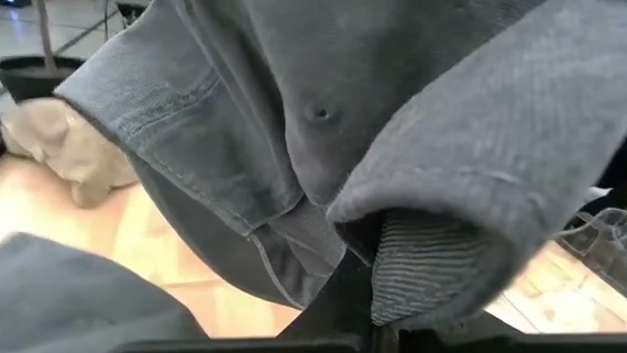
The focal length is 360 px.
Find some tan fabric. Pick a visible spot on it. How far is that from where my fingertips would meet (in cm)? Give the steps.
Where the fingertips would meet: pixel (371, 258), depth ≈ 11.0 cm
Tan fabric: pixel (51, 136), depth ≈ 41.1 cm
Forward = object depth − fingertip depth = 41.1 − 11.0 = 30.1 cm
Right of the fingertips ≈ -34.6 cm
Down from the fingertips ≈ -8.9 cm
Straight-line distance = √(forward² + right² + down²) = √(30.1² + (-34.6)² + (-8.9)²) = 46.7 cm
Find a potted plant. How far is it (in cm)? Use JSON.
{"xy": [31, 75], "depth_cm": 47.5}
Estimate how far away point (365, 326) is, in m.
0.062
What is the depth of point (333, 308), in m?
0.068
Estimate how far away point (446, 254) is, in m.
0.063
